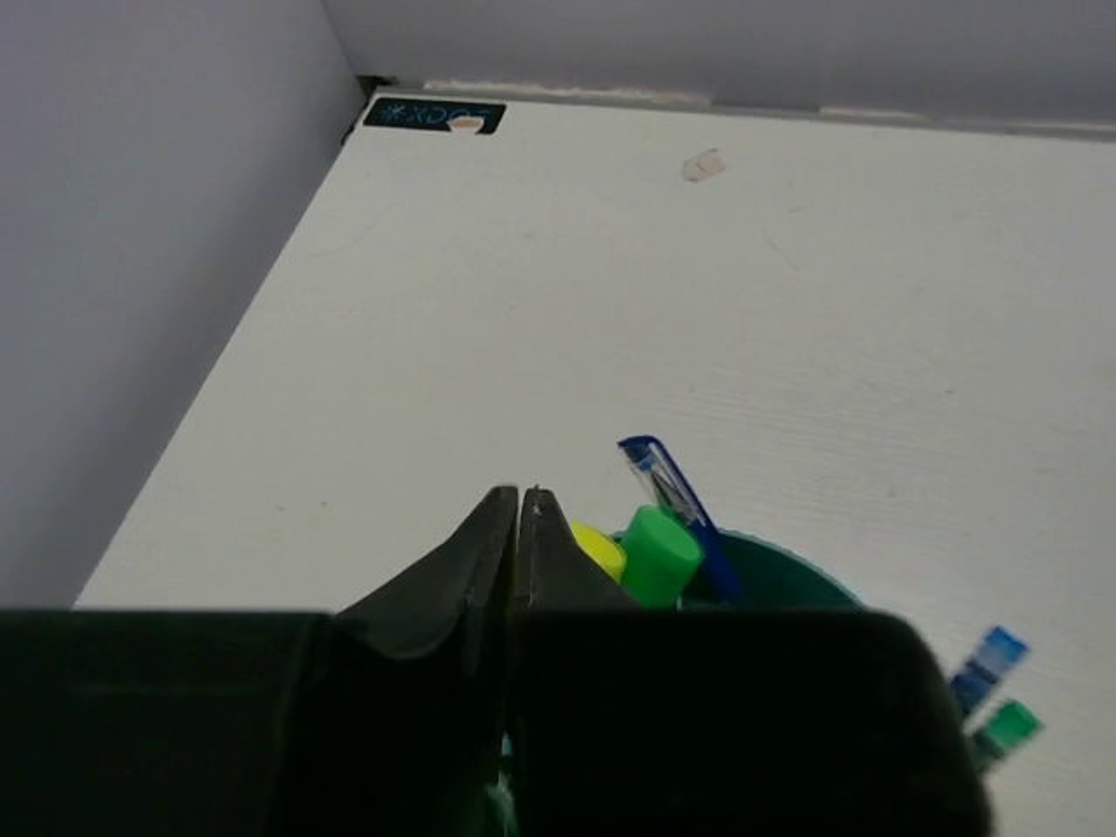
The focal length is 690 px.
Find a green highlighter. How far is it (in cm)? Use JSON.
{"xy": [665, 553], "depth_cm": 20.9}
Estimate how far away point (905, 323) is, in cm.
37.0
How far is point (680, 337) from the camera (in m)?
0.389
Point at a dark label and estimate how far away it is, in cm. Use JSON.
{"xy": [421, 114], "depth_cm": 52.2}
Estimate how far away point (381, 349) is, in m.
0.419
